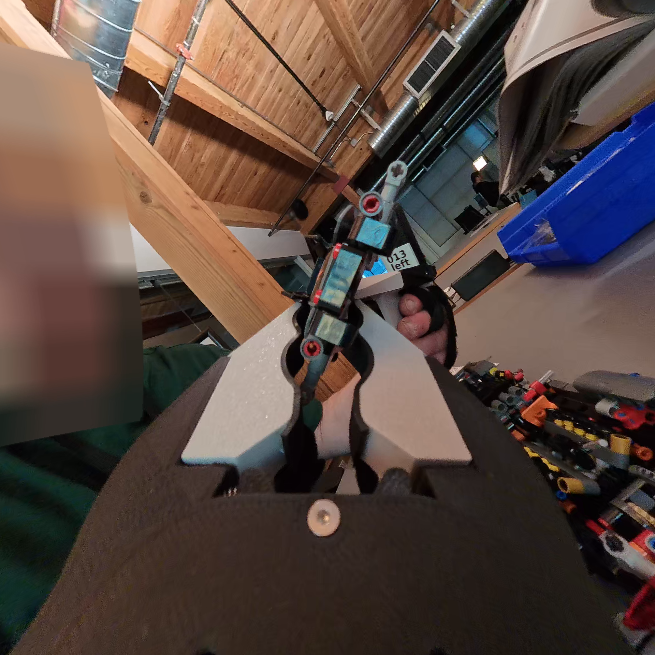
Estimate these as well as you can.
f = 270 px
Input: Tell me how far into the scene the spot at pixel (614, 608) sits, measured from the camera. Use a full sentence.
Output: The distance from the camera to the spot at pixel (614, 608) is 0.4 ft.
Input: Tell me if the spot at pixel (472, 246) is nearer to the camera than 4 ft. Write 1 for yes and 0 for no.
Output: 0
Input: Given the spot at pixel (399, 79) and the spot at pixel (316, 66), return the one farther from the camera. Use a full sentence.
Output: In terms of distance to the camera, between the spot at pixel (399, 79) and the spot at pixel (316, 66) the larger belongs to the spot at pixel (399, 79).
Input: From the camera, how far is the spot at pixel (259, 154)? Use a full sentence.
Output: In this image, the depth of the spot at pixel (259, 154) is roughly 12.3 ft.
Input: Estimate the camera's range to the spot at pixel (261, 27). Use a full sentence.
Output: In this image, the depth of the spot at pixel (261, 27) is roughly 8.2 ft.
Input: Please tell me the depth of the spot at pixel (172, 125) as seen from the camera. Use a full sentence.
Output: The spot at pixel (172, 125) is at a depth of 8.6 ft.
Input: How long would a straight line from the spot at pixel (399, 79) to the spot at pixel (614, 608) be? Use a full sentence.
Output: In the real scene, the spot at pixel (399, 79) and the spot at pixel (614, 608) are separated by 19.2 ft, point to point.
